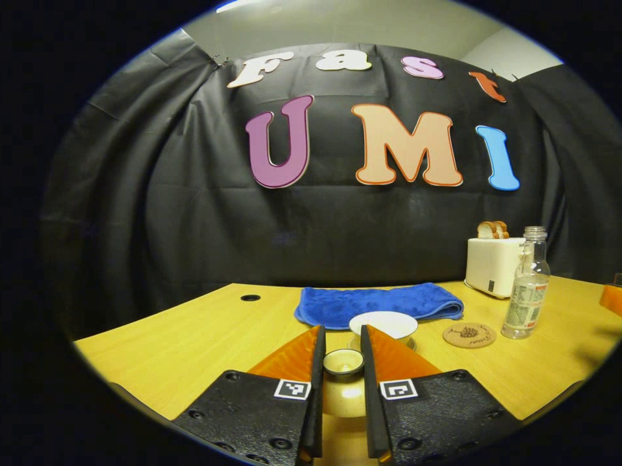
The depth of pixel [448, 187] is 51.9 cm.
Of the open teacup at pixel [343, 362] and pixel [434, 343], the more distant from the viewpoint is pixel [434, 343].
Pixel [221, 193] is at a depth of 65.3 cm.
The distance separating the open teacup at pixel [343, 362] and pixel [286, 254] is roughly 54.0 cm.
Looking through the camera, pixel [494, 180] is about 47.6 cm away.
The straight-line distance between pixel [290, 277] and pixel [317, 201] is 27.6 cm.
